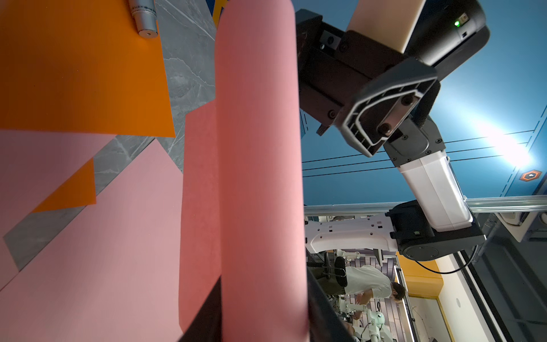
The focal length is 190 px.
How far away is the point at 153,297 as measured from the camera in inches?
9.97

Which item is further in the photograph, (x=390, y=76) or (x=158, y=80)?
(x=158, y=80)

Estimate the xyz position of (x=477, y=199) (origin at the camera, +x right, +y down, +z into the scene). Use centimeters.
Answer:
(74.7, 10.6, 68.1)

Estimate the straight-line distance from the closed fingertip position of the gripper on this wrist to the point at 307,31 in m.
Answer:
0.165

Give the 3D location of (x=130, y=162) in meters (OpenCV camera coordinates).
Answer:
(-0.176, -0.007, 0.246)

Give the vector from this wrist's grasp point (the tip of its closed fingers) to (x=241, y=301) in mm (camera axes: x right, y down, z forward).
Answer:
(-8, -11, -34)

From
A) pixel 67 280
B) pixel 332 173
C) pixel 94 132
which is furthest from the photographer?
pixel 332 173

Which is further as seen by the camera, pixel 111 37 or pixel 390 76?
pixel 111 37

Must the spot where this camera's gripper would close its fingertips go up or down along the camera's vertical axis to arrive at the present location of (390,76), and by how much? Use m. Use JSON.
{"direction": "up", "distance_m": 0.102}

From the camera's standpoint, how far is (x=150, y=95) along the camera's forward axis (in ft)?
0.923

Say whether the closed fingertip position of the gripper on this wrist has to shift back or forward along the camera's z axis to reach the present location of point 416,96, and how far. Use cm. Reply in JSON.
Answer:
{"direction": "forward", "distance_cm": 3.6}

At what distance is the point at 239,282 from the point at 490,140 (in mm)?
826

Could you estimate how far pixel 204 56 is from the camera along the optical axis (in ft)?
1.350

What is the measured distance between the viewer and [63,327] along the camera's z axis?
175mm

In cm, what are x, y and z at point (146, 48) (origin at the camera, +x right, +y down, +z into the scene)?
(-17.9, -16.5, 28.2)

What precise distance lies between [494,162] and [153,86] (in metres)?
0.926

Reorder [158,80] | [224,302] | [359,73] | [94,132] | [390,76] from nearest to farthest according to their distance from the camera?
[224,302] < [390,76] < [359,73] < [94,132] < [158,80]

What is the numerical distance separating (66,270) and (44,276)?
0.046 feet

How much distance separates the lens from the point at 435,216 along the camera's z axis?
32.0 cm

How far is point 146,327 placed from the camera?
0.242 m

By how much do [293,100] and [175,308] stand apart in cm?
33.8

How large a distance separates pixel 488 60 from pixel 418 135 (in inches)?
17.66

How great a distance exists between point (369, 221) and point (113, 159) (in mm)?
477

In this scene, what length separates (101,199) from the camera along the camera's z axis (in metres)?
0.213

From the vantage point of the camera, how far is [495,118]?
0.519m

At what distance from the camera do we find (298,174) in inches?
2.63

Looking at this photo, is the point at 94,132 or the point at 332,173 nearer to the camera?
the point at 94,132
